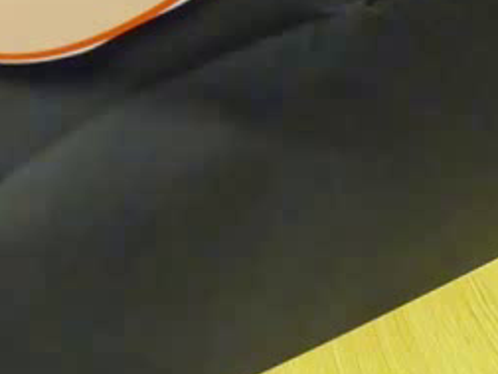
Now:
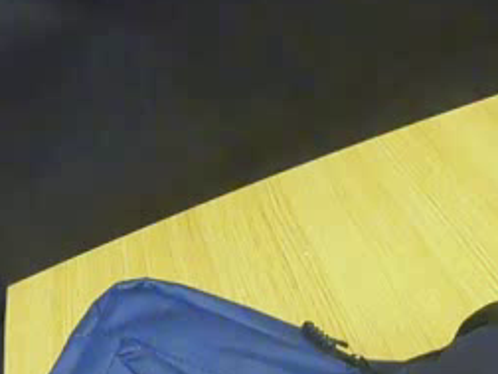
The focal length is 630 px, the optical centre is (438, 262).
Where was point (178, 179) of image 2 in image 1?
[387, 279]
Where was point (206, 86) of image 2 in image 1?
[406, 191]
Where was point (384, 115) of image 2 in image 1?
out of view
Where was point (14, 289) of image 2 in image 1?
out of view
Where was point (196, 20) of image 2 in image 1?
[387, 130]
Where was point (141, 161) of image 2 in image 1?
[349, 266]
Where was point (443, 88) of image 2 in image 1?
out of view
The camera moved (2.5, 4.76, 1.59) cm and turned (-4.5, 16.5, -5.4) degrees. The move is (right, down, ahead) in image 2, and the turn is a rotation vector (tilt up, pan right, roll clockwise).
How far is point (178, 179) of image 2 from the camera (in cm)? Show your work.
In image 1: (387, 279)
Lens distortion: too large to triangulate
Depth by eye ~ 55.4 cm
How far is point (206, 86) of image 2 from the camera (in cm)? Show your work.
In image 1: (406, 191)
Lens distortion: too large to triangulate
Depth by eye ~ 49.0 cm
